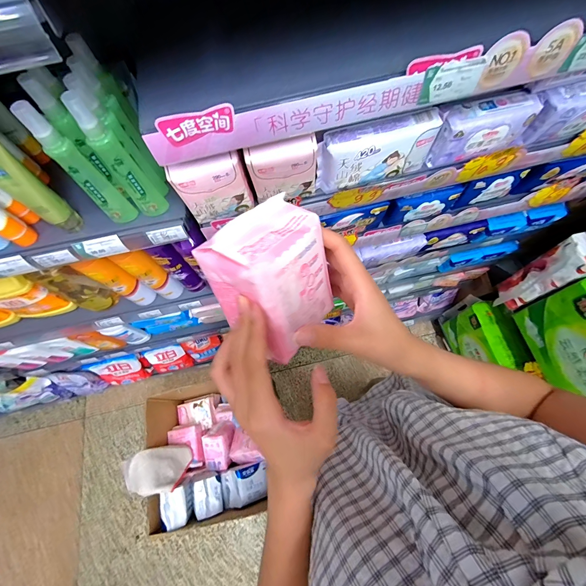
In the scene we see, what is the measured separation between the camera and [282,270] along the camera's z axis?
0.682ft

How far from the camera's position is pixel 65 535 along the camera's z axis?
1.25 metres

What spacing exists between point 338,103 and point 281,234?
220 millimetres

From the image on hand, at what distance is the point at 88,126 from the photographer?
0.33m

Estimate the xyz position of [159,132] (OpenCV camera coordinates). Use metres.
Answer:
(-0.148, -0.178, 0.317)

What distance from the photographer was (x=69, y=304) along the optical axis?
2.439 feet

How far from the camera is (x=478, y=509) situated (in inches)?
7.59

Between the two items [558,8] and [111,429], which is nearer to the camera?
[558,8]

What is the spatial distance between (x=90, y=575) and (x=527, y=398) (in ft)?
5.79

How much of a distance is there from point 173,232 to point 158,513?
712mm

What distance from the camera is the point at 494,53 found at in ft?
1.07

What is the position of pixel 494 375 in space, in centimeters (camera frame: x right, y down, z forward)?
(21.8, 8.9, 30.8)

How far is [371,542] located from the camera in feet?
0.69

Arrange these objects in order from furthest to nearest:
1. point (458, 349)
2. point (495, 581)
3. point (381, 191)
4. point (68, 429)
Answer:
point (68, 429) > point (458, 349) > point (381, 191) > point (495, 581)

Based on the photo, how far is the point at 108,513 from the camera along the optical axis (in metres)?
1.28

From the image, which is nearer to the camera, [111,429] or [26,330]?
[26,330]

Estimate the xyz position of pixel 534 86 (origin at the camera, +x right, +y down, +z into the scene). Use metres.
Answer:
(0.366, -0.312, 0.430)

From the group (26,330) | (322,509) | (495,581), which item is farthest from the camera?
(26,330)

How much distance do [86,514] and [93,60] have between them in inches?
67.34

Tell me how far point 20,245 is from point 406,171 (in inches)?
25.46

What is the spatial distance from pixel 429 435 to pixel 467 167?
45.6cm

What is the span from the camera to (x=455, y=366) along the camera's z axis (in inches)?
11.12

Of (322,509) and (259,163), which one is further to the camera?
(259,163)
